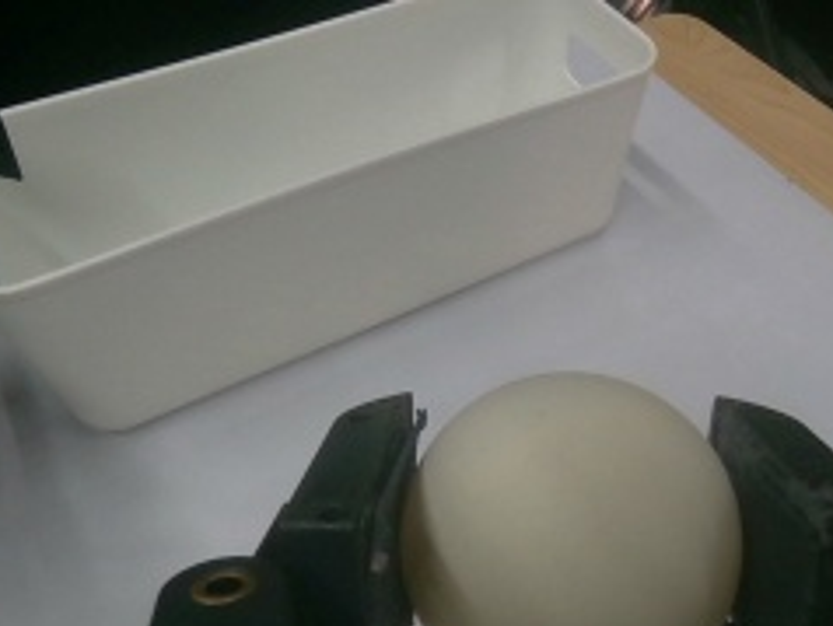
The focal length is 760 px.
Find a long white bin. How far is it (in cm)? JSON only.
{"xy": [169, 271], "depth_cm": 26.0}
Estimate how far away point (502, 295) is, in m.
0.365
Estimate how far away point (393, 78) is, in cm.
36.0
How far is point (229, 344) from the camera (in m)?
0.304
